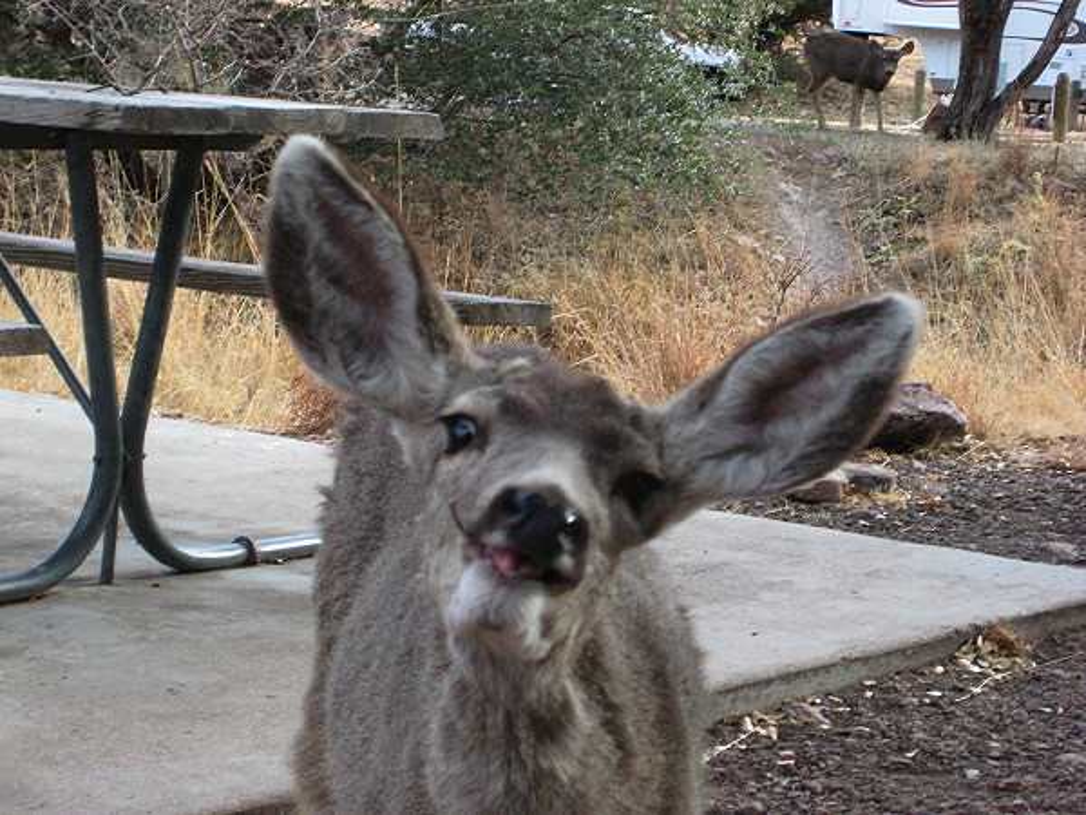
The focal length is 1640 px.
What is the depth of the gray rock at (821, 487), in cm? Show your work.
Opposite edges: (789, 498), (844, 472)
Physical size ~ 26.2 cm
Size in the image = sqrt((844 - 789)**2 + (498 - 472)**2) = 61 px
Depth = focal length * physical size / size in the image = 1640 * 26.2 / 61 = 704.4 cm
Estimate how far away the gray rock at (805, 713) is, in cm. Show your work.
Opposite edges: (785, 707), (832, 723)
Physical size ~ 13.1 cm
Size in the image = sqrt((832 - 785)**2 + (723 - 707)**2) = 50 px
Depth = focal length * physical size / size in the image = 1640 * 13.1 / 50 = 429.7 cm
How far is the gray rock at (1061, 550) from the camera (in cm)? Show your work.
Opposite edges: (1043, 547), (1081, 555)
Physical size ~ 14.7 cm
Size in the image = sqrt((1081 - 1043)**2 + (555 - 547)**2) = 39 px
Depth = focal length * physical size / size in the image = 1640 * 14.7 / 39 = 618.2 cm
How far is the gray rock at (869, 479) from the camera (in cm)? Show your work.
Opposite edges: (840, 469), (897, 474)
Physical size ~ 24.9 cm
Size in the image = sqrt((897 - 840)**2 + (474 - 469)**2) = 57 px
Depth = focal length * physical size / size in the image = 1640 * 24.9 / 57 = 716.4 cm
